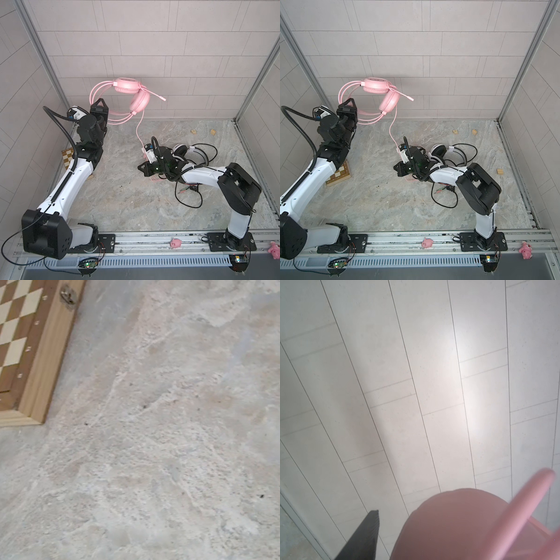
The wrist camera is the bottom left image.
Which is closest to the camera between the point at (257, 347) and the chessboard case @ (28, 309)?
The point at (257, 347).

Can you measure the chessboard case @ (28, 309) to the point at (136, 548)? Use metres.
Roughly 0.25 metres.

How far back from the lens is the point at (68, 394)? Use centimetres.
Roughly 33 centimetres.

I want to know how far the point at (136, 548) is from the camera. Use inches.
Roughly 9 inches.

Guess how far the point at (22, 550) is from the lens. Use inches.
Roughly 11 inches.

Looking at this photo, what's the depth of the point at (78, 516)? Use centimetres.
Roughly 27 centimetres.

